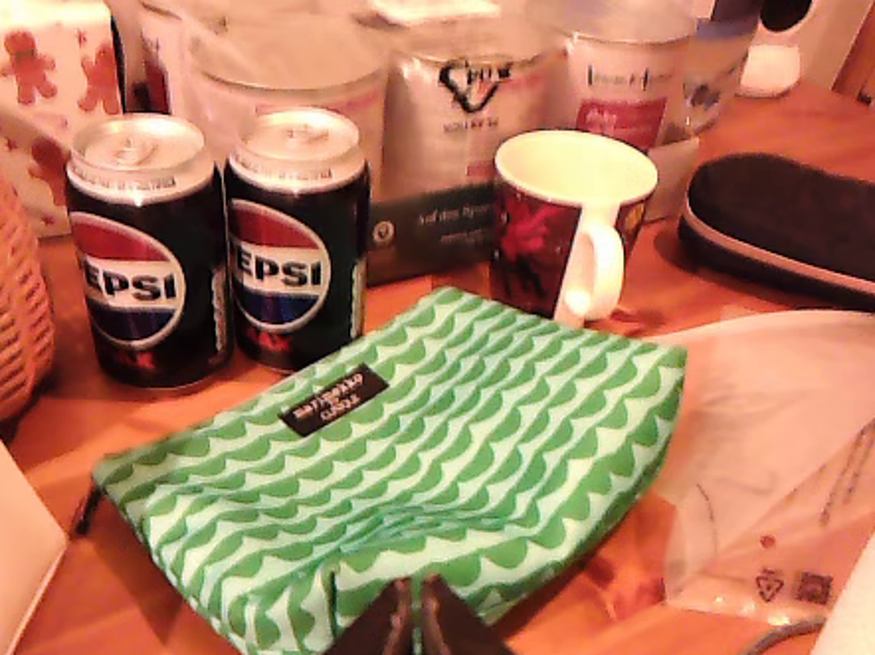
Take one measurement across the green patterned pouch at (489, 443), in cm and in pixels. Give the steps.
Actual span ≈ 22.5 cm
Edge pixels: (184, 598), (679, 348)
Apparent span = √((679 - 184)² + (598 - 348)²) = 555 px
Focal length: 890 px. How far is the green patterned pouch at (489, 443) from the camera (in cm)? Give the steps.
Distance from the camera = focal length · actual span / apparent span = 890 · 22.5 / 555 = 36.1 cm
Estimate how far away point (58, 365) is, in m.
0.445
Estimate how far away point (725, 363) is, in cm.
46.8
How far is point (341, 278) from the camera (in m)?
0.414
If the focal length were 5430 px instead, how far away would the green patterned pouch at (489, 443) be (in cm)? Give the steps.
Distance from the camera = focal length · actual span / apparent span = 5430 · 22.5 / 555 = 220.1 cm
